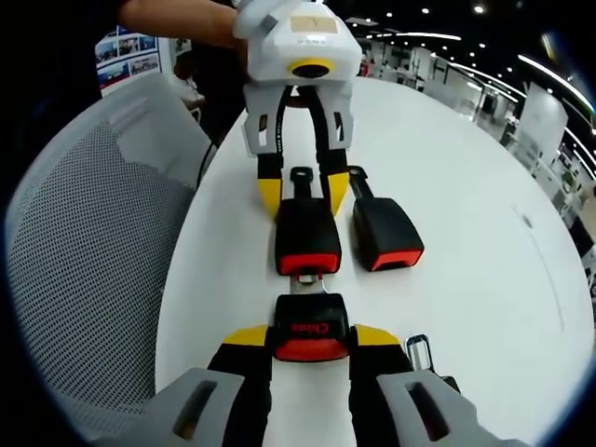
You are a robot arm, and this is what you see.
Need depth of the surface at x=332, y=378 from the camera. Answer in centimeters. 11.1
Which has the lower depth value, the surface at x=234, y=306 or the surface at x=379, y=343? surface at x=379, y=343
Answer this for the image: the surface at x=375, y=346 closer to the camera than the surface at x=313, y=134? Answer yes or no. Yes
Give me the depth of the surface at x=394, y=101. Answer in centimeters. 61.4
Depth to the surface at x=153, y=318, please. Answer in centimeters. 14.3
